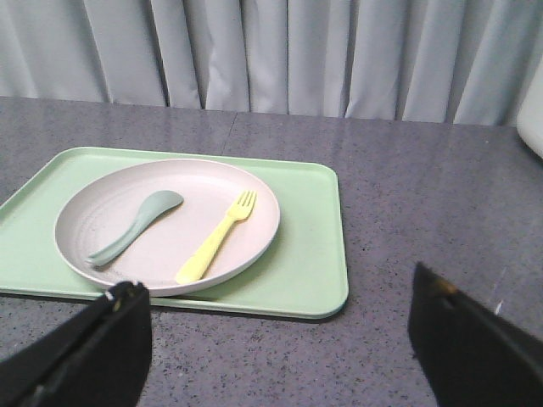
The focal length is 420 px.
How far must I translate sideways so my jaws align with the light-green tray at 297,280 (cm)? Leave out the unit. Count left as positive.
-2.3

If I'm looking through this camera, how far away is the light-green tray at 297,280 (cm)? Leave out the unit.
40.1

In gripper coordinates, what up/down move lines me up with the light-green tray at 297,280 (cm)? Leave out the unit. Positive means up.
-14.8

